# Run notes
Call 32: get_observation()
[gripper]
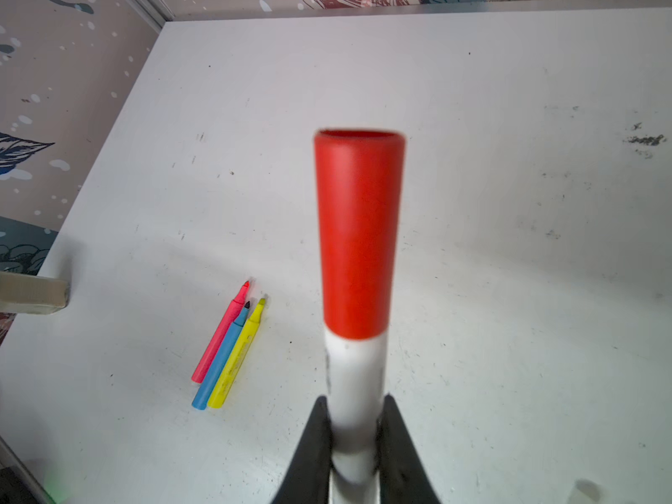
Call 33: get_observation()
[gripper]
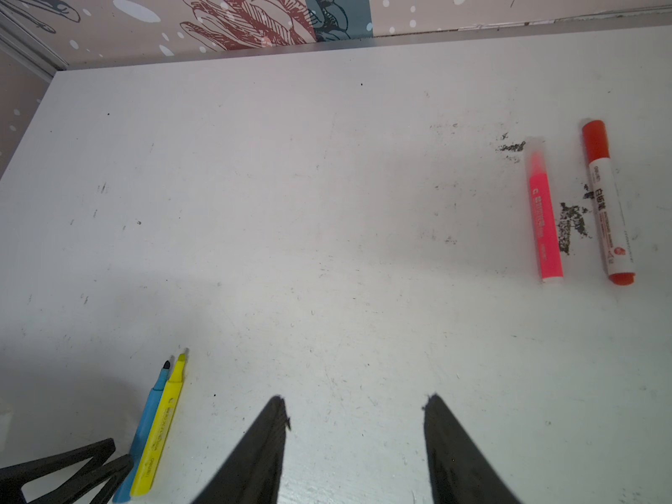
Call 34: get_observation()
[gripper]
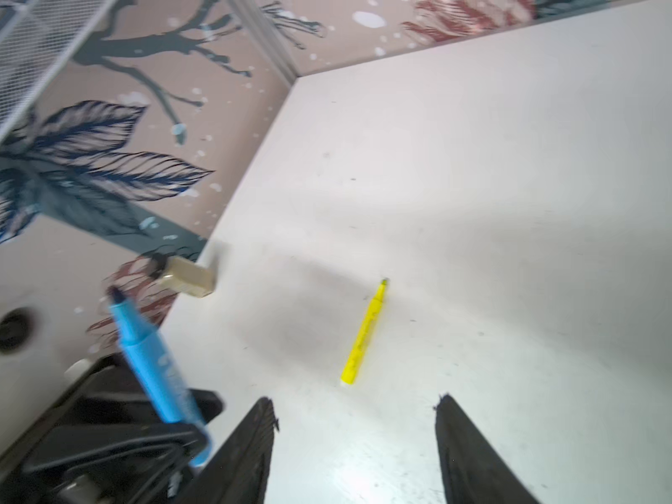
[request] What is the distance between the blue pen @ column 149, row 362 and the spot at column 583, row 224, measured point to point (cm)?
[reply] roughly 36.3 centimeters
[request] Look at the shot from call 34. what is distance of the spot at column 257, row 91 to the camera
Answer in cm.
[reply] roughly 71.7 centimeters
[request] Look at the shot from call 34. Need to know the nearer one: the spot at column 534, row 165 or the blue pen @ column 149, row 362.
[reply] the blue pen @ column 149, row 362
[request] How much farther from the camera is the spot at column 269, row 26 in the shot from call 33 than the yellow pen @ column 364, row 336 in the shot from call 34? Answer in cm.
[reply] 9.5 centimeters
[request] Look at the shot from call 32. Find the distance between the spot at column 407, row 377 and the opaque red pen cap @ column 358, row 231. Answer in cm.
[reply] roughly 25.1 centimeters
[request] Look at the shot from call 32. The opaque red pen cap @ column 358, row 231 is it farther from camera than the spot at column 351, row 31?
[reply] no
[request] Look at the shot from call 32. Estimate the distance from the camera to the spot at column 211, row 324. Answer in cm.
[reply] roughly 36.1 centimeters
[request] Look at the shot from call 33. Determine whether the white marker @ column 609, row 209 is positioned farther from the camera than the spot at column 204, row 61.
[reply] no
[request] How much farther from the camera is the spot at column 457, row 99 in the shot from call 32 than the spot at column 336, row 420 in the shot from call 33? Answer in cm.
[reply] 5.3 centimeters
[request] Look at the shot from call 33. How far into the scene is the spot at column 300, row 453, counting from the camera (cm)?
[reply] roughly 26.0 centimeters
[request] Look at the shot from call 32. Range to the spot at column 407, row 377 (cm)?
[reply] roughly 26.4 centimeters
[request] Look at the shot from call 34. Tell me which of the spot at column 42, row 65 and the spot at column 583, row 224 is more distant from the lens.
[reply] the spot at column 42, row 65
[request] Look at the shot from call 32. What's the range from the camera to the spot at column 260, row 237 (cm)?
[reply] roughly 36.6 centimeters
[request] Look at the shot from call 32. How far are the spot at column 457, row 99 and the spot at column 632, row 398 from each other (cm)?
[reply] roughly 30.2 centimeters
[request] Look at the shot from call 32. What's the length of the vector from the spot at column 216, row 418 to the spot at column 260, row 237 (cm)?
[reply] roughly 19.7 centimeters
